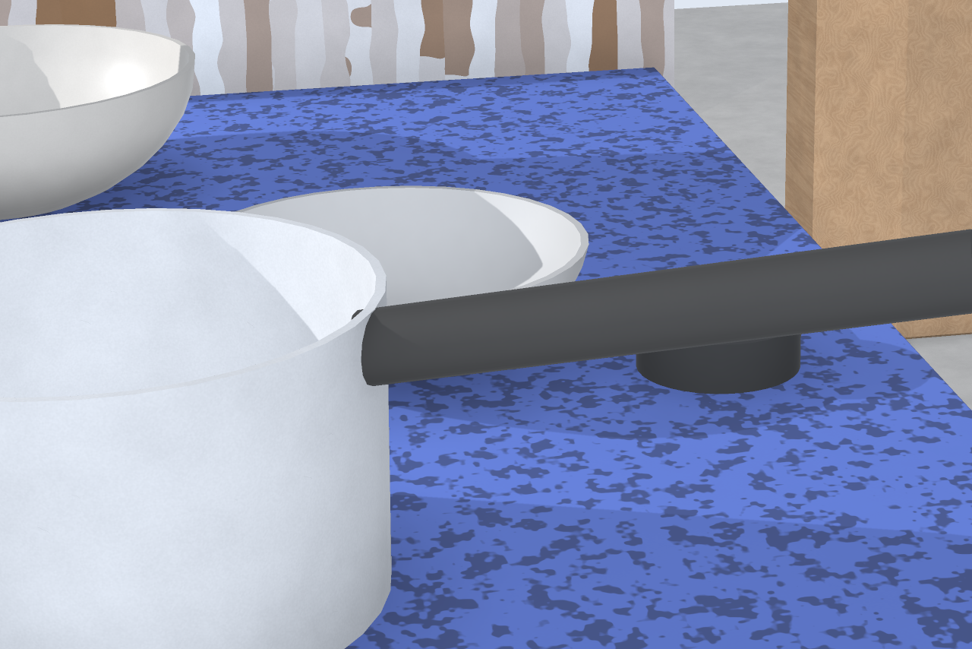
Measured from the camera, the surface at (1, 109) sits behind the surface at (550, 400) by 337 millimeters.
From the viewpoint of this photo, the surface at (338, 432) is 632 millimeters away.
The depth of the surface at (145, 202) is 1086 millimeters.
